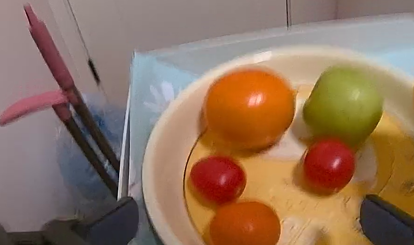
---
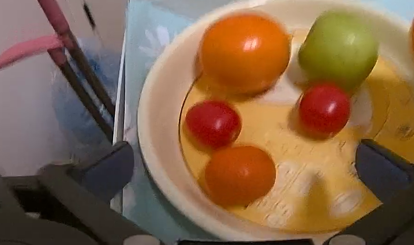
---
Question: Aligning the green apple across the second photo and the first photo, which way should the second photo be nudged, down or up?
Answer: down

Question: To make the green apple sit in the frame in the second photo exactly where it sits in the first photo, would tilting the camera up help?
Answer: yes

